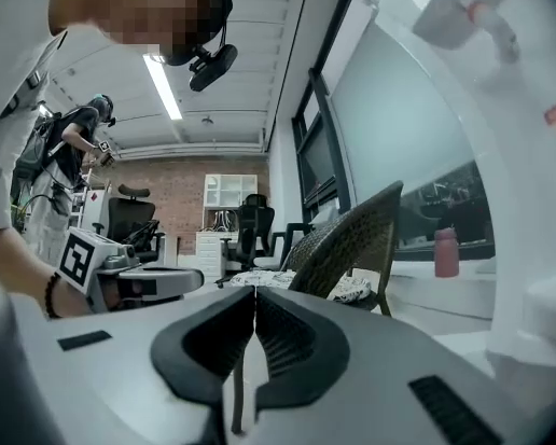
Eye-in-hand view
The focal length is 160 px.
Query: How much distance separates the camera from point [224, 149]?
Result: 3.04 m
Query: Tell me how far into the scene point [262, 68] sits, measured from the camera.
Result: 1.71 m
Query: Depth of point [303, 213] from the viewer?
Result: 2.21 m
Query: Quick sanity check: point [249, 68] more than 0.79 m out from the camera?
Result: yes
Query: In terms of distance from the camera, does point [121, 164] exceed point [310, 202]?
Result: yes
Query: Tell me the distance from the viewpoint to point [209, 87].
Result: 1.88 m
